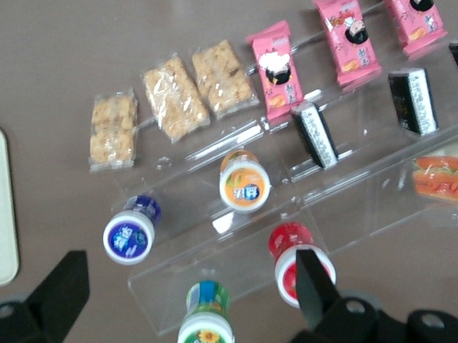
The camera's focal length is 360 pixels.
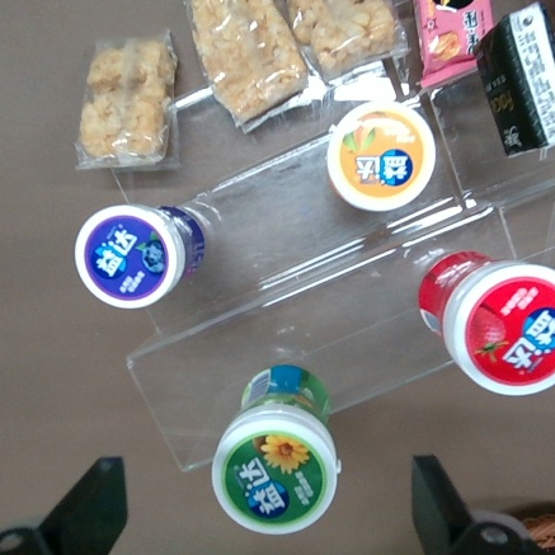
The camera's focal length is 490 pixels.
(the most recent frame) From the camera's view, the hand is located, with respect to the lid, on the left.
